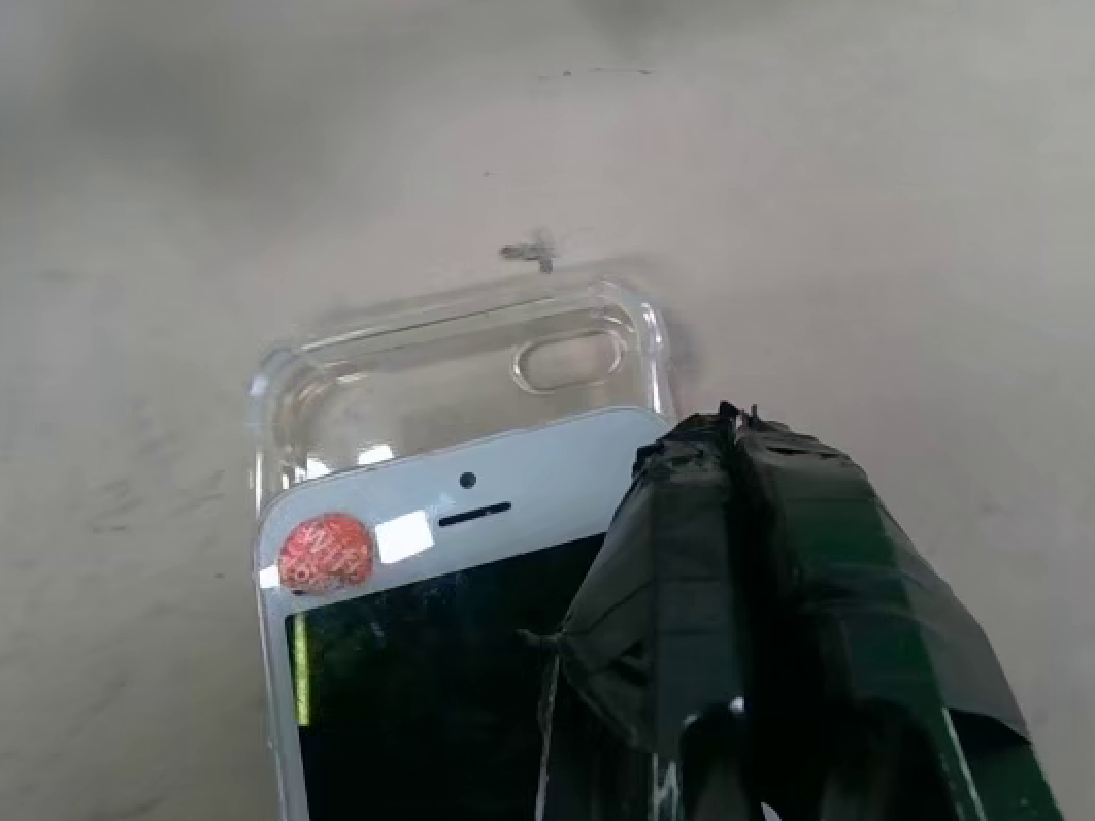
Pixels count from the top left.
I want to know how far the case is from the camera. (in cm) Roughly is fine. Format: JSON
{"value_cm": 13}
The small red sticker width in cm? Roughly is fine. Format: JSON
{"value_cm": 1}
